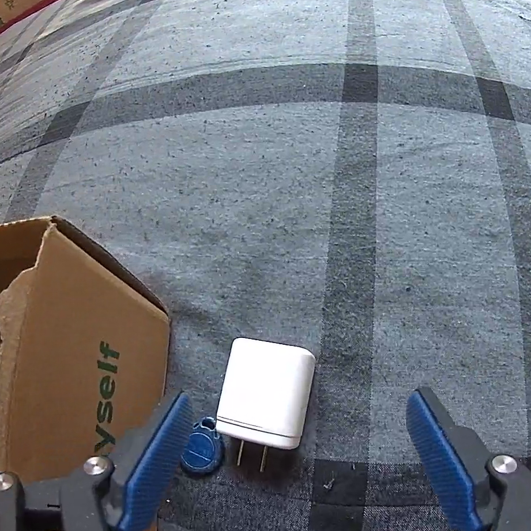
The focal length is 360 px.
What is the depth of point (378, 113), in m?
0.234
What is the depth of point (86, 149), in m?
0.262
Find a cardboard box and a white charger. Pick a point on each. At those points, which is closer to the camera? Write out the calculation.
Cardboard box: at (22, 319), depth ≈ 8.9 cm
White charger: at (268, 379), depth ≈ 16.7 cm
Comparison: 8.9 < 16.7
Closer to the camera: cardboard box
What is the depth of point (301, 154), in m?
0.228
